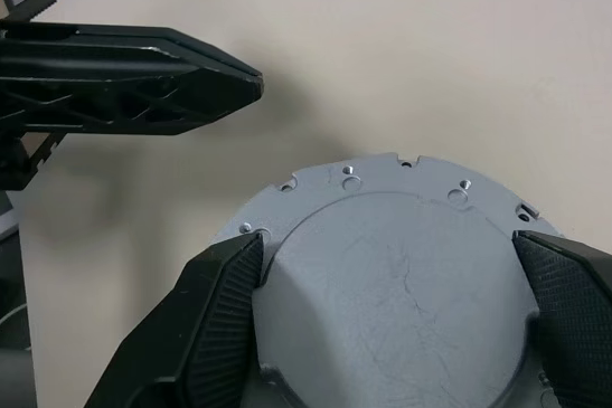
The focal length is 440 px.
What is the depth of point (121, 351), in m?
0.061
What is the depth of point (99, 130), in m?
0.130
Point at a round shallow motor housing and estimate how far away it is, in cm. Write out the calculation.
Position in the image: (393, 304)
Edges: (266, 271), (525, 336)
Size in the image = √((525 - 266)² + (336 - 271)²) = 267 px
Actual size ≈ 5.3 cm
Distance = focal length × actual size / size in the image = 440 × 5.3 / 267 = 8.7 cm
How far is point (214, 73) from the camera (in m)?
0.124
